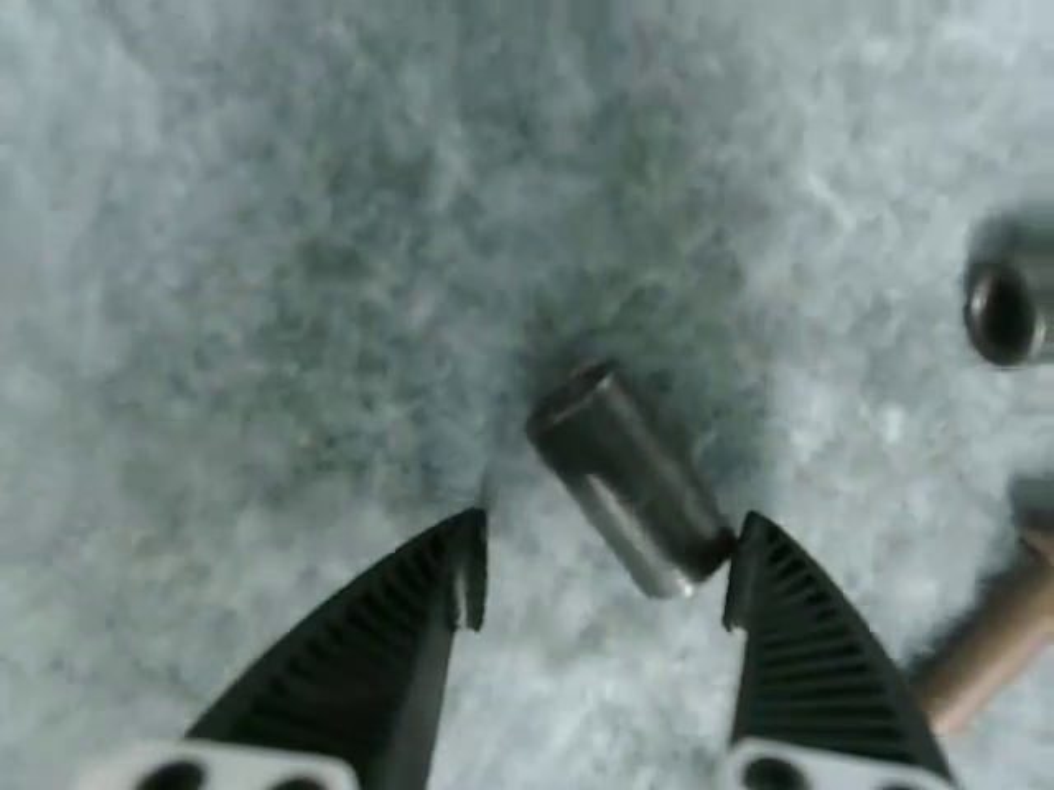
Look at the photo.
the copper-coloured bolt seen at (988, 650) depth estimate - 5in
the grey felt-covered table seen at (249, 247) distance from viewpoint - 5in
distance from camera to the dark cylindrical metal sleeve seen at (629, 478) - 4in
true distance the grey felt-covered table seen at (249, 247) to the copper-coloured bolt seen at (988, 650) - 6in
